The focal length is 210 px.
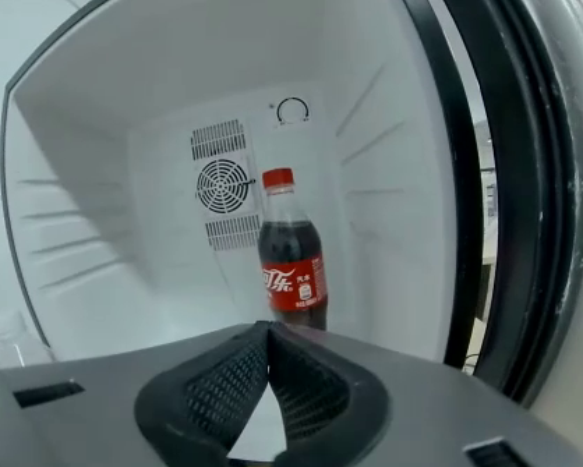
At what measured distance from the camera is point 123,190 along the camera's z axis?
0.928 ft

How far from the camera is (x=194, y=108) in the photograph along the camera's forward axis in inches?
10.88

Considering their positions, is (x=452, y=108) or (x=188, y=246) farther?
(x=188, y=246)

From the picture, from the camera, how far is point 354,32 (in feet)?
0.403

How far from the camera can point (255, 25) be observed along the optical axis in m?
0.150

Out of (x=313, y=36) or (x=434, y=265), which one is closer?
(x=434, y=265)

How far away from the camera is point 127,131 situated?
274mm

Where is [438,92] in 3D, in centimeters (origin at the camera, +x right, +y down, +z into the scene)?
(7.3, -6.5, 7.9)

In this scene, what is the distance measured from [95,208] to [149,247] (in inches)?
4.60

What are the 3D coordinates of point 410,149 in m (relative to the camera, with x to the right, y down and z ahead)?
(0.073, -0.049, 0.114)

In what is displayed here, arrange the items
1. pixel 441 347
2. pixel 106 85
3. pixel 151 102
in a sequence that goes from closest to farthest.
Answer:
pixel 441 347, pixel 106 85, pixel 151 102

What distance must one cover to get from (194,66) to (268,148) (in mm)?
148

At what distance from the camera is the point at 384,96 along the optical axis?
0.402 ft

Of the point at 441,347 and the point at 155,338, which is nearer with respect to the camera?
the point at 441,347

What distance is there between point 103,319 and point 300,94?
0.443 m

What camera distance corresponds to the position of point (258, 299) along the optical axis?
1.109 feet

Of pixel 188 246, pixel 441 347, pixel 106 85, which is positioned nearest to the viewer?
pixel 441 347

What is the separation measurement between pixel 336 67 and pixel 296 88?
100mm

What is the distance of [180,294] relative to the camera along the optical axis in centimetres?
34.2

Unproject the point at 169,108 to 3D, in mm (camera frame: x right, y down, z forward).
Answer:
(-185, -193, 259)

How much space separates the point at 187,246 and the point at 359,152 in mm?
287

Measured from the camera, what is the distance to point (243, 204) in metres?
0.304

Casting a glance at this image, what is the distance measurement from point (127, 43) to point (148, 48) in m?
0.022
